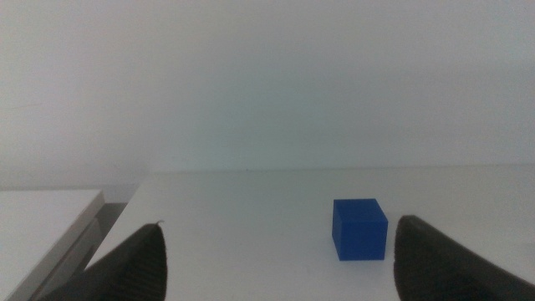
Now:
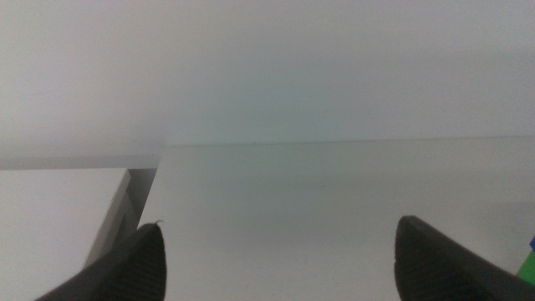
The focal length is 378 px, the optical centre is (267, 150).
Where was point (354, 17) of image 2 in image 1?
[349, 26]
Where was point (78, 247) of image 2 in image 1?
[24, 260]
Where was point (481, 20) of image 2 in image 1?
[478, 31]
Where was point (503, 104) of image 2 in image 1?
[512, 125]
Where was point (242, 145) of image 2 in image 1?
[233, 173]
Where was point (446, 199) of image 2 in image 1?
[469, 215]
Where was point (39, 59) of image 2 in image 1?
[23, 68]
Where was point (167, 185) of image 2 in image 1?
[145, 204]
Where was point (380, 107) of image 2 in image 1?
[382, 127]
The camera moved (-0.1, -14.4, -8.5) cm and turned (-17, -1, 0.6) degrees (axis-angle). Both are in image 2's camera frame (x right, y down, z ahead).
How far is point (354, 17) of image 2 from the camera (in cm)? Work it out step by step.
Same point in image 1: (349, 26)
Lens distortion: small
With the camera's turn undone = (349, 26) rotated by (17, 1, -0.6) degrees = (368, -118)
Shift in y = -118 - 17 = -135 px
Pixels from centre = -118 - 150 = -268 px
Depth = (focal length * move down - pixels from centre * move ahead) / shift = (378 * (-14.4) - (-268) * (-8.5)) / (-135) = (-5443.2 - 2278) / (-135) = -7721.2 / (-135) = 57.2 cm
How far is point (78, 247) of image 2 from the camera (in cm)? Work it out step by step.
Same point in image 1: (24, 260)
Lens distortion: small
With the camera's turn undone = (24, 260) rotated by (17, 1, -0.6) degrees = (43, 147)
Shift in y = 147 - 247 = -100 px
Pixels from centre = 147 - 150 = -3 px
Depth = (focal length * move down - pixels from centre * move ahead) / shift = (378 * (-14.4) - (-3) * (-8.5)) / (-100) = (-5443.2 - 25.5) / (-100) = -5468.7 / (-100) = 54.7 cm
